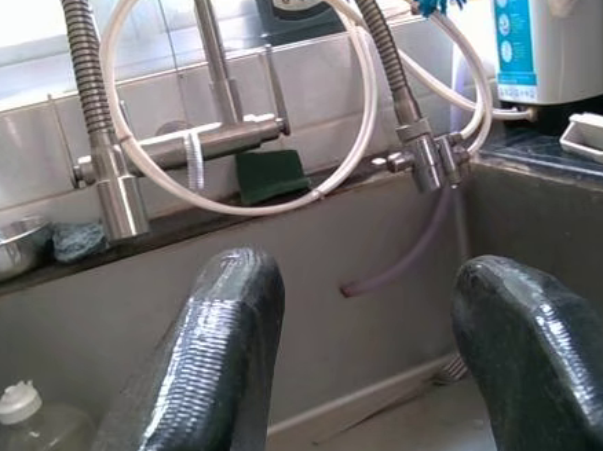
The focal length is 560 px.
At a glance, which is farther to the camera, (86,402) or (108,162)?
(86,402)

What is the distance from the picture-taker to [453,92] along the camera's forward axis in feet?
1.563

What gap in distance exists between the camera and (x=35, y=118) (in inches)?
18.69

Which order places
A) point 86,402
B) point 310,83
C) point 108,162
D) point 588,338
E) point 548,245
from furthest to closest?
point 310,83 → point 86,402 → point 548,245 → point 108,162 → point 588,338

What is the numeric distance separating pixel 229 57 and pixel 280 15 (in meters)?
0.101

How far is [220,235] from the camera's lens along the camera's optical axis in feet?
1.557

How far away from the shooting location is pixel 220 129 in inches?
18.65

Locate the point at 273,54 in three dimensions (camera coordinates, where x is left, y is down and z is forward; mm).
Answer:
(24, -151, 488)

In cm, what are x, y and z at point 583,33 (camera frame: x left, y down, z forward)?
(-23.3, -15.9, 44.0)

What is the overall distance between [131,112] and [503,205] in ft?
1.091

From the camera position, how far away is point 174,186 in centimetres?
44.7

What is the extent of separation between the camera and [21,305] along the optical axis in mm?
442

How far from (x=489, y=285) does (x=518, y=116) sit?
0.461 metres

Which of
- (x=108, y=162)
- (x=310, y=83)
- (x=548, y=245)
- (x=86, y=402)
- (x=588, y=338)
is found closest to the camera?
(x=588, y=338)

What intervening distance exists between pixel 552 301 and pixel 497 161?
1.392ft

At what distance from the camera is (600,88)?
45.2cm

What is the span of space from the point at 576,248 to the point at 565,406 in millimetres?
375

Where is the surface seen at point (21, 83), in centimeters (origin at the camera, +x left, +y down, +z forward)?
(26.2, -13.4, 53.0)

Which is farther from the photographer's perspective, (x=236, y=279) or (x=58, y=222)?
(x=58, y=222)

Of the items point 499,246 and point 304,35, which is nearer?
point 499,246

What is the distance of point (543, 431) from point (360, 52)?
494 mm

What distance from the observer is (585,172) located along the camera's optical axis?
374 mm

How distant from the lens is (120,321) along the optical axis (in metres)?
0.467
